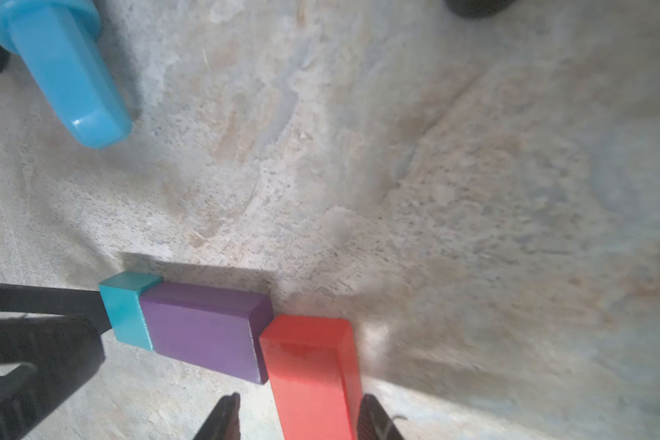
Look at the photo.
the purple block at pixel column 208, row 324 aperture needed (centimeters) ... 3.1
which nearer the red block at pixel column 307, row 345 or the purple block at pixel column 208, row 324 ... red block
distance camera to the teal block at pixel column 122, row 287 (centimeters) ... 13.5
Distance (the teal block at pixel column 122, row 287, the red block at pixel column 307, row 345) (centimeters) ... 9.3
